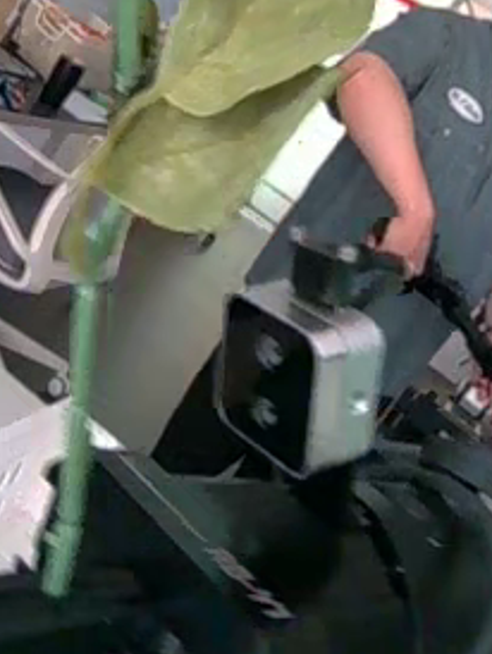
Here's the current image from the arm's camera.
* **point (411, 56) distance from viewpoint:** 140.7 cm
* **point (337, 590) camera distance:** 26.0 cm
* **est. distance point (411, 56) to point (256, 418):** 125.4 cm
* **point (228, 344) range from camera:** 26.6 cm
* **distance from camera to point (256, 418):** 26.1 cm
* **point (161, 282) z distance from camera:** 433.1 cm
* **larger camera distance point (146, 397) or point (302, 347):** point (146, 397)
